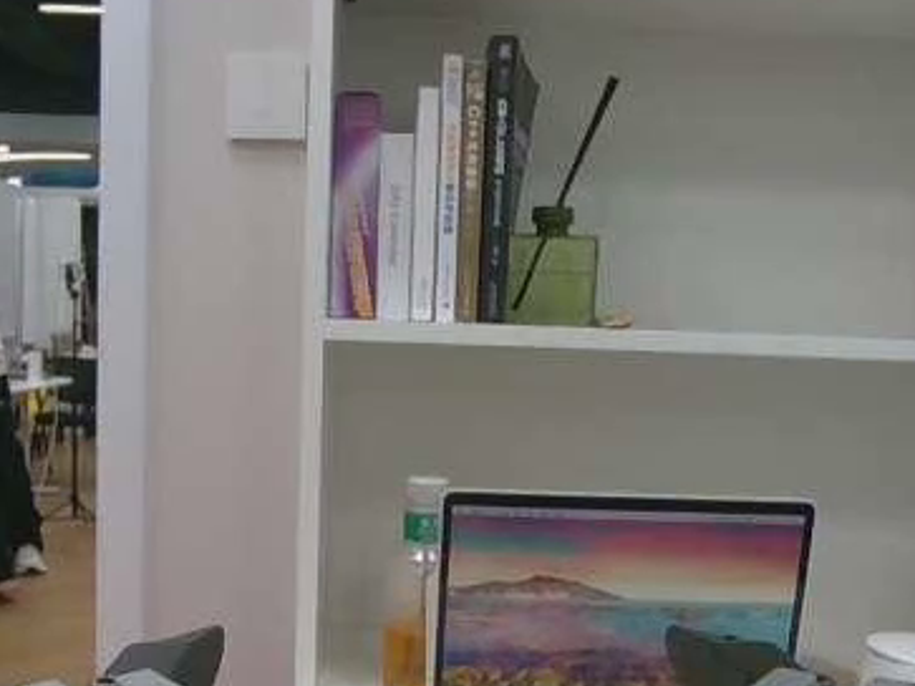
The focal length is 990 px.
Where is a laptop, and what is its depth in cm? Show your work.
Position in the image: (621, 614)
Endpoints: (436, 608), (799, 619)
Span in the image = sqrt((799 - 436)^2 + (619 - 608)^2) = 363 px
Real span: about 29.8 cm
Distance from the camera = focal length * real span / span in the image = 990 * 29.8 / 363 = 81.3 cm
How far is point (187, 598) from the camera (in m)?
1.132
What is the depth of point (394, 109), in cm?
106.8
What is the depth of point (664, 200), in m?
1.083
